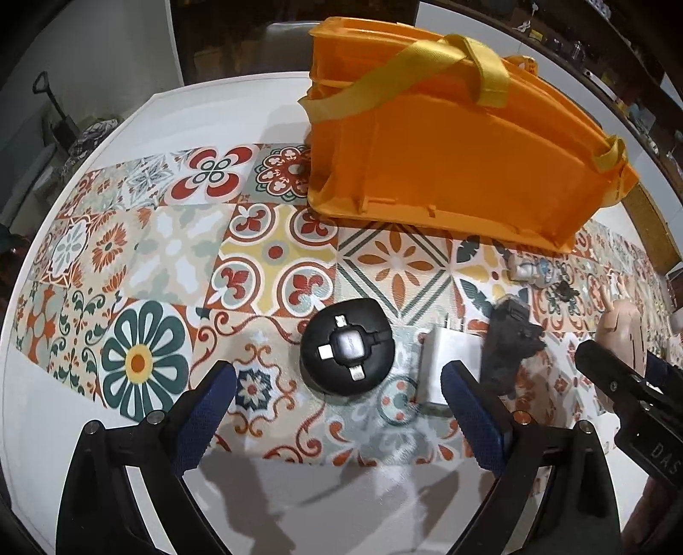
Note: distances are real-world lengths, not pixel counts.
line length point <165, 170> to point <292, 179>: 16.2 cm
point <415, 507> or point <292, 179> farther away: point <292, 179>
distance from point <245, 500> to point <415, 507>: 10.6 cm
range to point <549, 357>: 16.7 cm
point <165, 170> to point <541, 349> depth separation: 10.4 cm
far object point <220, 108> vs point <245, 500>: point <220, 108>
